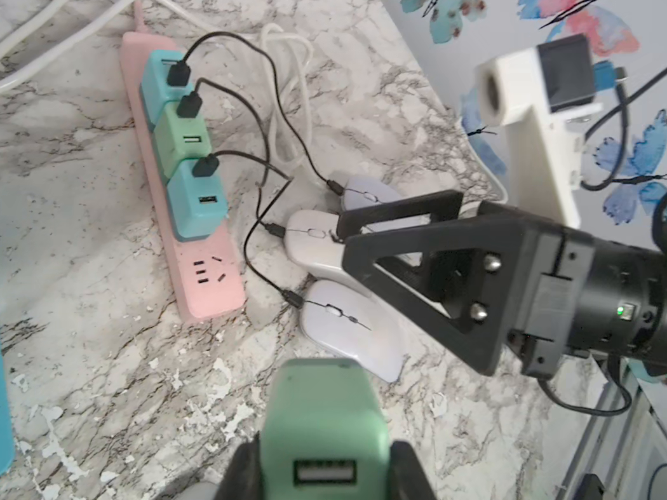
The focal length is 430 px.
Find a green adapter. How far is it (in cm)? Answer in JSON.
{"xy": [326, 441], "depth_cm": 7.5}
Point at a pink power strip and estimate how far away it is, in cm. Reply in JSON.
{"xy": [202, 264], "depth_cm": 31.2}
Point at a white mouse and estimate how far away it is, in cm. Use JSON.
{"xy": [347, 323], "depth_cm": 36.7}
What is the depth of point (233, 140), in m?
0.402
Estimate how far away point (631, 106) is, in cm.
53.3
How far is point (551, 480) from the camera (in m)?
0.462
